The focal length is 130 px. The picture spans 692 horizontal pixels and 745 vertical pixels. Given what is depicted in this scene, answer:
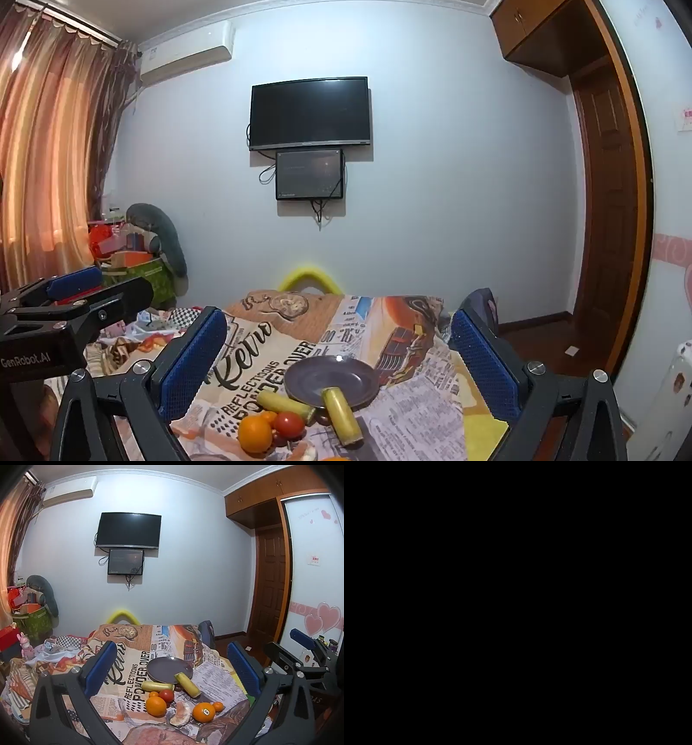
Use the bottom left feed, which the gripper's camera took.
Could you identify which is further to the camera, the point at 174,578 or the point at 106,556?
the point at 174,578

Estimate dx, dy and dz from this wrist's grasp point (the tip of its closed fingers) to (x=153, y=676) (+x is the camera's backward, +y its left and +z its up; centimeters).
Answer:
(-31.3, 7.0, -23.9)

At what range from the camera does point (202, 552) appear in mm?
1660

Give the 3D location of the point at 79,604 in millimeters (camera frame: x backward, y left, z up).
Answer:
(-1286, 1092, -2)

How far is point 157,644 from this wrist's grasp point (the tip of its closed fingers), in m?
0.63

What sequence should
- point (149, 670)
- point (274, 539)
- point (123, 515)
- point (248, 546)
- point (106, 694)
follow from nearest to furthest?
point (106, 694), point (149, 670), point (123, 515), point (274, 539), point (248, 546)

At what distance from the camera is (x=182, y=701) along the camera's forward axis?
12.94 inches

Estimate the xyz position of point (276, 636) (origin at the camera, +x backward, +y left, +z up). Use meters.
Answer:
(-1.030, -1.083, -0.338)

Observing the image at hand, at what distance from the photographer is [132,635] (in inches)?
29.33

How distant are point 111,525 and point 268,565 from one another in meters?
2.32

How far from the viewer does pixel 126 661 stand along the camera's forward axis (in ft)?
1.76

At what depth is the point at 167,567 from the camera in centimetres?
155.4

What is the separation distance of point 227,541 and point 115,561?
162.9 centimetres

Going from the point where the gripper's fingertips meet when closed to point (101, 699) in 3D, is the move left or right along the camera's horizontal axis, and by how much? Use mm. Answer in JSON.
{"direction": "left", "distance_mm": 219}

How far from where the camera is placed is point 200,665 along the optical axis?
0.56m

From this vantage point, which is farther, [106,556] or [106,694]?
[106,556]

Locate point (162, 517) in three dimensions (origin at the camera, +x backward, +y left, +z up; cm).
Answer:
(-139.7, 11.8, 107.3)

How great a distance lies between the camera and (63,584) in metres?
1.17

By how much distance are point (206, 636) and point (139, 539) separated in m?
1.42

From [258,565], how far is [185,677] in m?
2.27

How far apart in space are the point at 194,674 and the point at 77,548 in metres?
1.67

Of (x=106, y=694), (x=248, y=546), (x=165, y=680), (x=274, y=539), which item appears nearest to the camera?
(x=106, y=694)

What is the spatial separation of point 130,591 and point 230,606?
153.7 cm

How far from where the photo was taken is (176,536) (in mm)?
1505

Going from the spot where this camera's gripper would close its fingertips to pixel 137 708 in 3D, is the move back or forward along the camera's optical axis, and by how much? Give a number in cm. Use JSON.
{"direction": "forward", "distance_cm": 16.2}

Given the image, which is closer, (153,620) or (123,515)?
(123,515)

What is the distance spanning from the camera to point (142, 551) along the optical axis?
4.411 feet
